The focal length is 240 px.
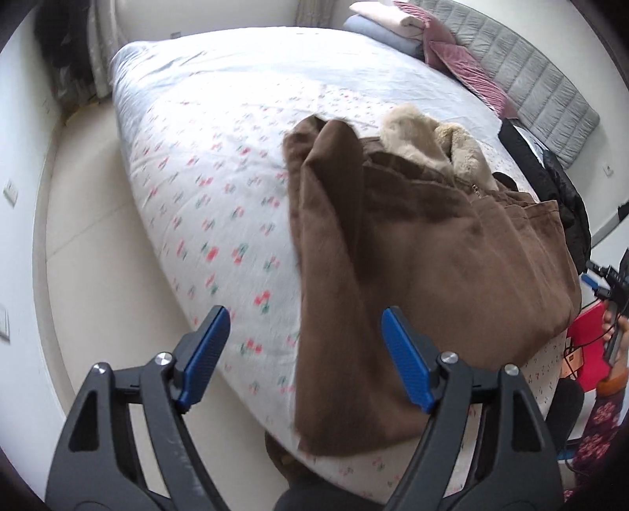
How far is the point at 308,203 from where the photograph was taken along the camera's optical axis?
17.6cm

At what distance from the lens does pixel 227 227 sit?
0.667 feet

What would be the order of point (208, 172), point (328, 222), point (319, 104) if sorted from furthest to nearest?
point (319, 104)
point (208, 172)
point (328, 222)

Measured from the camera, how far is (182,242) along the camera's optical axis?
204 mm

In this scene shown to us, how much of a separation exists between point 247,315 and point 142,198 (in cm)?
19.6

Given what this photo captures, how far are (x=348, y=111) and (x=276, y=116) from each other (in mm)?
158

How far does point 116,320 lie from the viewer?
18.39 inches

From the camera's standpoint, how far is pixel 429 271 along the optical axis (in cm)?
20.2

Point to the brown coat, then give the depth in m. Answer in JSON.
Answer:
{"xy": [413, 244], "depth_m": 0.212}

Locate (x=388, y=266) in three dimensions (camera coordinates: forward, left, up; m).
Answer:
(0.198, -0.071, -0.015)

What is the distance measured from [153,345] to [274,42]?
3.432 feet

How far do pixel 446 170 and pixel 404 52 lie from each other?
1393 mm

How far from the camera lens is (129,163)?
10.57 inches

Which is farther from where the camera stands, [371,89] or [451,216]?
[371,89]

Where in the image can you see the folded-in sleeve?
[334, 275]

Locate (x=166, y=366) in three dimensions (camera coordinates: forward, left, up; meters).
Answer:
(0.064, 0.047, -0.040)

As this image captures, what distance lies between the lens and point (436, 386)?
60 mm

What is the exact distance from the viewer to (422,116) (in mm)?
317

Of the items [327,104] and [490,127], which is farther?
[490,127]
